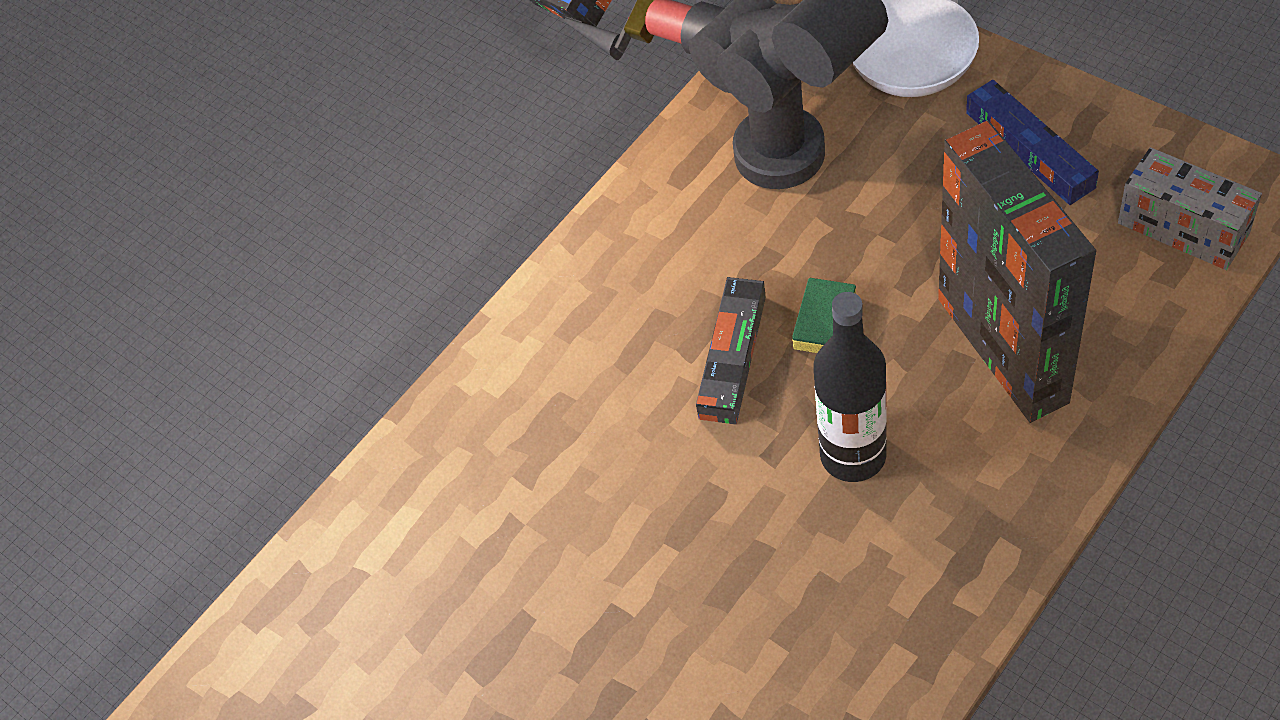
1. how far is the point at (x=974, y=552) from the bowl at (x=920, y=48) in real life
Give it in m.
Measured point to point, the bowl at (x=920, y=48) and the point at (x=974, y=552) are 0.74 m apart.
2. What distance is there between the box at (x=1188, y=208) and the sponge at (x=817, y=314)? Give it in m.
The sponge at (x=817, y=314) lies at a distance from the box at (x=1188, y=208) of about 0.45 m.
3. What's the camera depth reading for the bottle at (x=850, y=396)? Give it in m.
The camera's distance to the bottle at (x=850, y=396) comes out to 1.71 m.
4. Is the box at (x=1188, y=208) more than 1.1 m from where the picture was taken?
Yes
